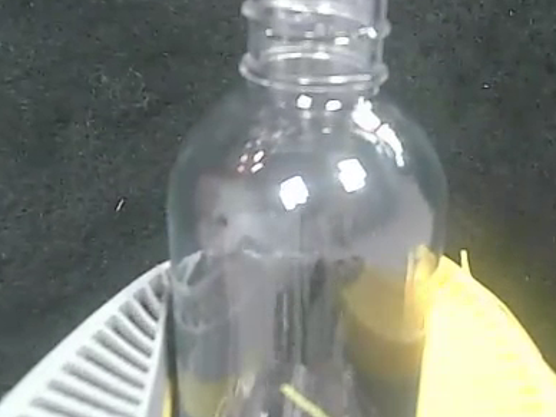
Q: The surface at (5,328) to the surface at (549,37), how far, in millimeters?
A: roughly 179 mm
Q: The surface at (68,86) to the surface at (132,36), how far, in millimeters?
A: roughly 22 mm
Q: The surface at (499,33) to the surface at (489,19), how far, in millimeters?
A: roughly 5 mm
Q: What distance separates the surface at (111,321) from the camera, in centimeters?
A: roughly 10.7 cm
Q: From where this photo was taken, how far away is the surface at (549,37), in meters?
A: roughly 0.204 m
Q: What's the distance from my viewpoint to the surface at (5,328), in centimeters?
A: roughly 16.4 cm
